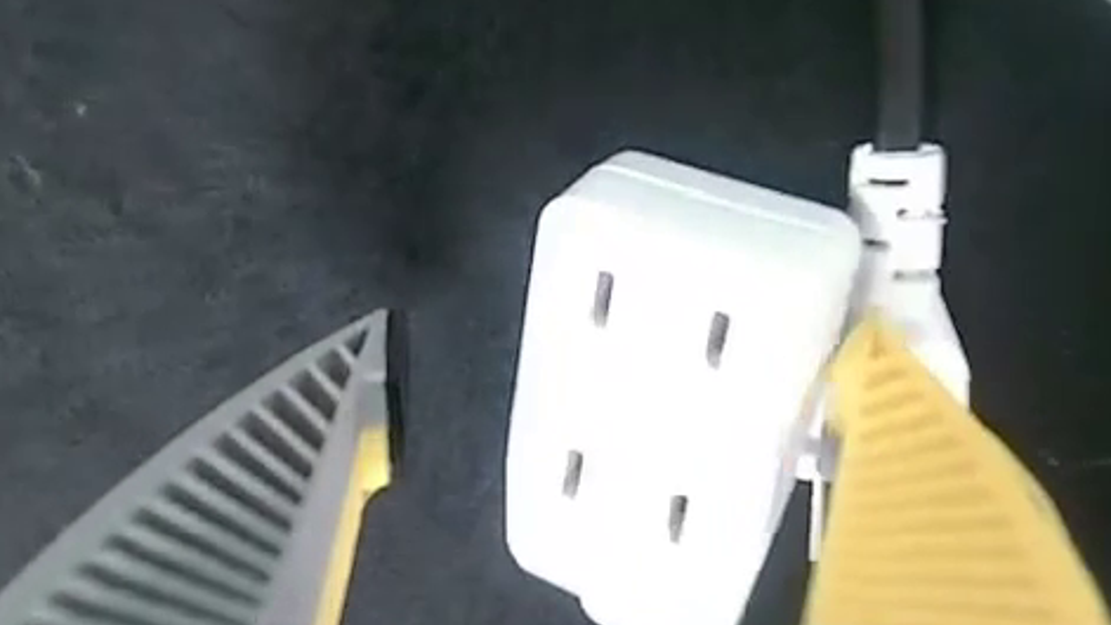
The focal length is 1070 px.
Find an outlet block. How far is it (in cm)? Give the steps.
Location: (682, 392)
Edges: (589, 619), (719, 176)
Span in the image = √((719 − 589)² + (619 − 176)²) = 462 px
Physical span ≈ 5.2 cm
Distance from the camera = focal length × physical span / span in the image = 1070 × 5.2 / 462 = 12.0 cm
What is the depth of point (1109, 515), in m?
0.140
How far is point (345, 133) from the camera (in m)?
0.125
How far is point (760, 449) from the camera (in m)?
0.109
